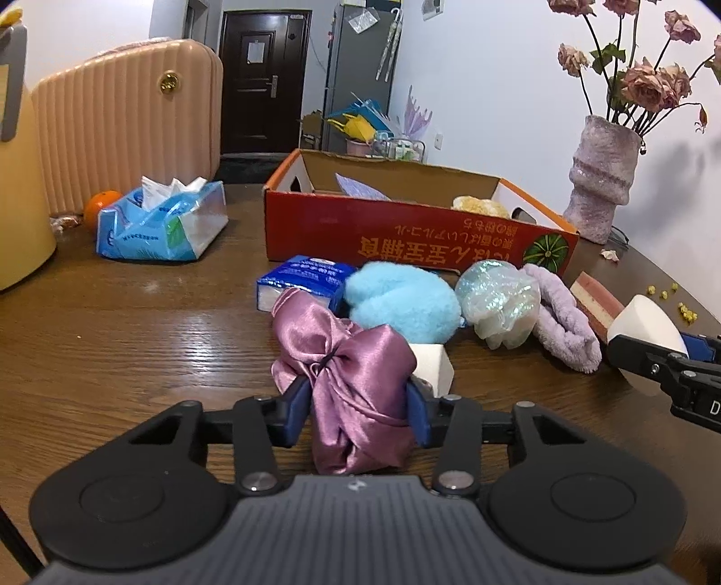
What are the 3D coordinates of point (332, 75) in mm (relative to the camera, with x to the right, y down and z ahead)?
(-227, -1923, 2408)

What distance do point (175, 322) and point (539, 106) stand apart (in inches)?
48.72

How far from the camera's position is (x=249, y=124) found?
400.1cm

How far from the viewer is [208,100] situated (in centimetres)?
35.4

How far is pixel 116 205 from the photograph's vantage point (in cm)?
27.8

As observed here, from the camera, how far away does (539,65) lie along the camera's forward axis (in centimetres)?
84.8

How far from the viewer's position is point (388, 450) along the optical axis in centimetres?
13.2

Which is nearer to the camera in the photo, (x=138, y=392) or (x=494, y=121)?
(x=138, y=392)

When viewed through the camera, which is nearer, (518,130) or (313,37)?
(518,130)

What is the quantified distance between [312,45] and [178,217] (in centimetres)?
461.4

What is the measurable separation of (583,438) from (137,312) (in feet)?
0.948

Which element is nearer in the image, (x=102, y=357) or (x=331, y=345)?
(x=331, y=345)

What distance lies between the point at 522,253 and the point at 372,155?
81.18 inches

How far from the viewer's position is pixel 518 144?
1.065 m

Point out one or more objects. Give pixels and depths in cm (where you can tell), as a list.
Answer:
- peach suitcase (126, 122): 31.0 cm
- white wedge sponge (433, 365): 17.0 cm
- blue tissue bag (162, 225): 28.1 cm
- purple satin cloth (347, 356): 14.5 cm
- iridescent mesh puff (500, 297)
- lavender towel (563, 324): 23.0 cm

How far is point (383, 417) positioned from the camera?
12.9 cm

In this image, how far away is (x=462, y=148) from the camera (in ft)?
4.861

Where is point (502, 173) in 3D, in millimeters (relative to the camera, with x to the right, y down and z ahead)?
(572, -506, 1188)
